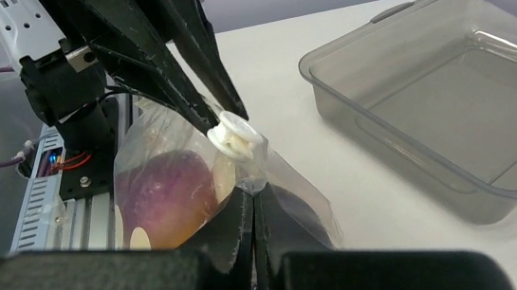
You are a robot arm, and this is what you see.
how wide would u say the white slider is
(A) 3cm
(B) 2cm
B
What's the depth to the white slider?
(A) 4cm
(B) 15cm
(C) 30cm
(D) 8cm
B
